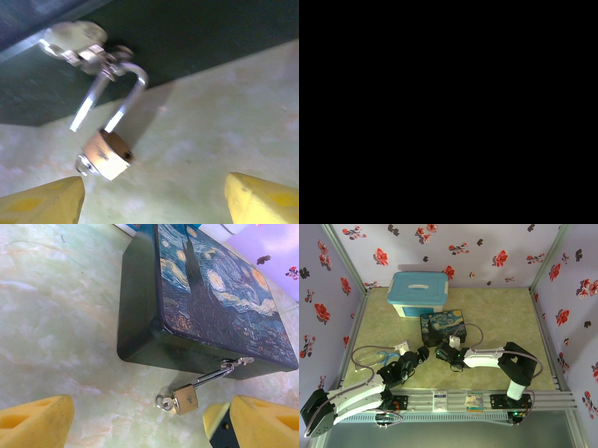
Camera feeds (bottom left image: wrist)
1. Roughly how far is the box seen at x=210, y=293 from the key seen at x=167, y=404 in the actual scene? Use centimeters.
13.5 centimeters
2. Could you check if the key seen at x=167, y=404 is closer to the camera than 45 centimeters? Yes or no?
Yes
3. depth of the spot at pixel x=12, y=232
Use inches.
7.6 inches
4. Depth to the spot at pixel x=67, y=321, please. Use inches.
7.4 inches
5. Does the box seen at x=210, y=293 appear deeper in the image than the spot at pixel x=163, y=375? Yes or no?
No
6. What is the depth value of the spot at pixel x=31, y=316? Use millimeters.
172 millimeters
